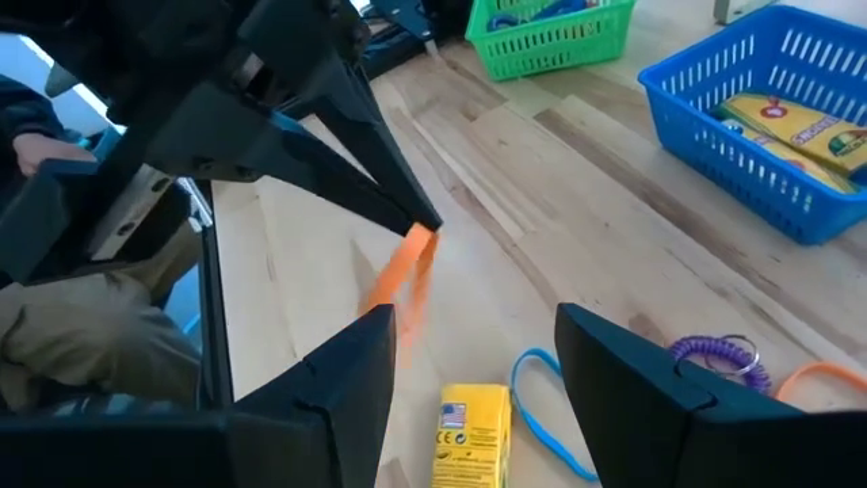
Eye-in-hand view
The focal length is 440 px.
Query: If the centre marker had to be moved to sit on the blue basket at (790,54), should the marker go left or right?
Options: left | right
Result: right
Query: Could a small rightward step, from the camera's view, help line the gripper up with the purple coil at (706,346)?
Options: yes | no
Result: yes
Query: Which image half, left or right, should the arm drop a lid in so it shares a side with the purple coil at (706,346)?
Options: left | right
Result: right
